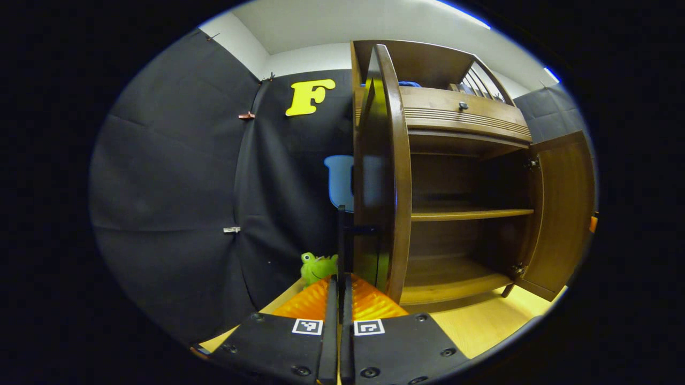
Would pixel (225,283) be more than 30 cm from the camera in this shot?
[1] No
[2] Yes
2
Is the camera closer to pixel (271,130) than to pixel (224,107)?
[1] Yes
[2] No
2
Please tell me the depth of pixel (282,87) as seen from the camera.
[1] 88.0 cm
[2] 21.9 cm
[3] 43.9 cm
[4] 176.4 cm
1
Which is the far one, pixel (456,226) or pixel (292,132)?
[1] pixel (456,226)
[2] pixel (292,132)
2
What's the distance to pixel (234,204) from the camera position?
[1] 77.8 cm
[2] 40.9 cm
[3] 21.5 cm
1
